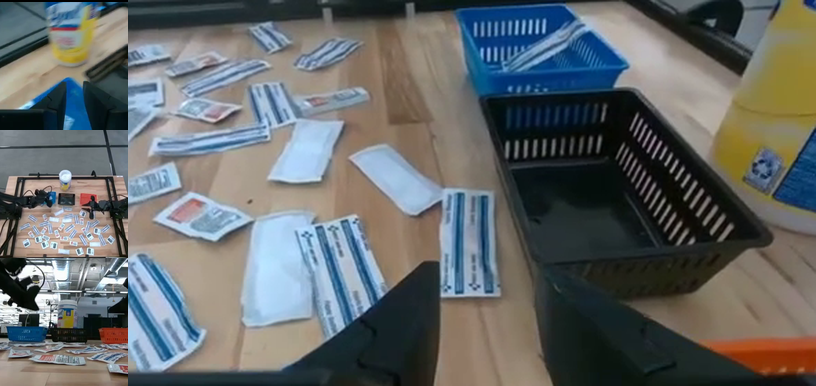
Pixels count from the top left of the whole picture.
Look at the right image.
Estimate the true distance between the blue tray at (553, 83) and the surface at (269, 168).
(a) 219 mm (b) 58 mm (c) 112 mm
(a)

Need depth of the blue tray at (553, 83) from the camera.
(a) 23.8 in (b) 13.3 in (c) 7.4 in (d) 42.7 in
(b)

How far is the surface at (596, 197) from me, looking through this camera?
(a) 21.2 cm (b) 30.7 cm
(b)

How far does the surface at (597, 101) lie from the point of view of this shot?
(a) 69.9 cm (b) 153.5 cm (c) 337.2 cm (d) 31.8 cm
(d)

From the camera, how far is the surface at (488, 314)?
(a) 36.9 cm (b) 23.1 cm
(b)

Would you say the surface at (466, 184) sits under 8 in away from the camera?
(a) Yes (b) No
(b)

